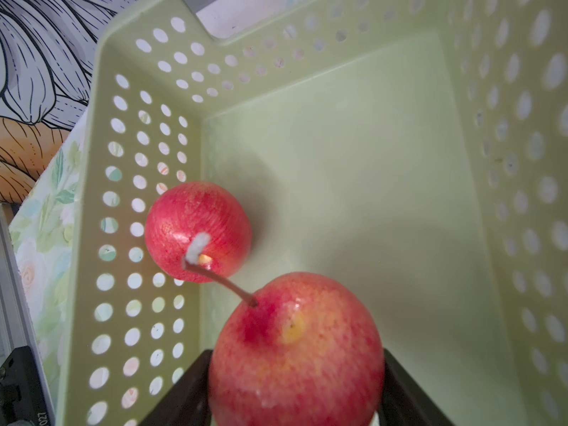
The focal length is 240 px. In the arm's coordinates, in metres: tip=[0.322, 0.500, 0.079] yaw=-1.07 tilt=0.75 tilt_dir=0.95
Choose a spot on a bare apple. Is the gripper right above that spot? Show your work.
Bare apple: pixel (295, 354)
Where the gripper would land: (296, 358)
Gap right in the image ≈ 0.010 m
Gap up in the image ≈ 0.009 m
Image right, in the arm's axes = (cos(yaw), sin(yaw)) = (cos(-1.07), sin(-1.07)) = (0.480, -0.877)
Image up, in the arm's axes = (-sin(yaw), cos(yaw)) = (0.877, 0.480)
Move = gap right · image right + gap up · image up = 0.010 · (0.480, -0.877) + 0.009 · (0.877, 0.480) = (0.013, -0.004) m
New position = tip + move = (0.322, 0.500) + (0.013, -0.004) = (0.335, 0.496) m
Distance to move = √(0.013² + (-0.004)²) = 0.014 m
Lined up (within 0.02 m)? 0.014 < 0.02, so yes
